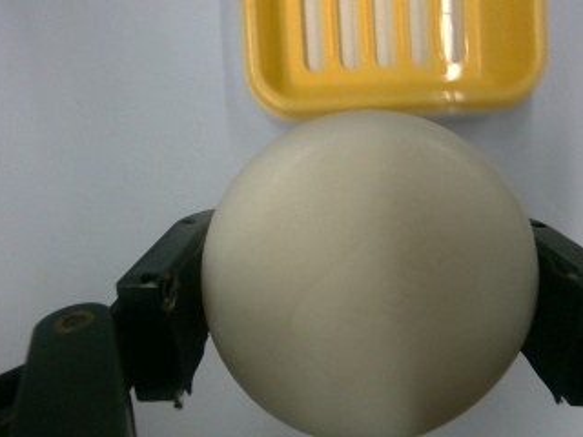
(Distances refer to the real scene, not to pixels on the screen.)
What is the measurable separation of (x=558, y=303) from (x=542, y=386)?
185 millimetres

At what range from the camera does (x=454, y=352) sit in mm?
63

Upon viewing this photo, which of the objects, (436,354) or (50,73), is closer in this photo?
(436,354)

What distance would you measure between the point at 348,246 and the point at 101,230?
0.601 ft

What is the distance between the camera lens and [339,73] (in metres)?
0.190

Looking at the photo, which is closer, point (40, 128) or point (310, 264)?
point (310, 264)

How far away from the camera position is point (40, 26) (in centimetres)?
20.4

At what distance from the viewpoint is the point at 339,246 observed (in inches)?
2.39

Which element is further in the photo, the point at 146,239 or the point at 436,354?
the point at 146,239

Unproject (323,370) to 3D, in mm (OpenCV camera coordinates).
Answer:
(5, 24, 63)

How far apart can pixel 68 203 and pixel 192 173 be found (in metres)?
0.065

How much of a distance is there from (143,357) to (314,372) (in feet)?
0.089

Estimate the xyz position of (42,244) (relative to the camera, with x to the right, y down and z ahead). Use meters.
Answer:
(-0.127, 0.014, 0.211)

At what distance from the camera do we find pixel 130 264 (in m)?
0.210

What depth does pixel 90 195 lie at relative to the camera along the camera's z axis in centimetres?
20.9

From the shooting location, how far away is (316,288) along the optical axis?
62 millimetres

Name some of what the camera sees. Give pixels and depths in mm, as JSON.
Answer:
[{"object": "soap", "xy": [368, 274], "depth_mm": 60}]

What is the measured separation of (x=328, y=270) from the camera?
0.061m
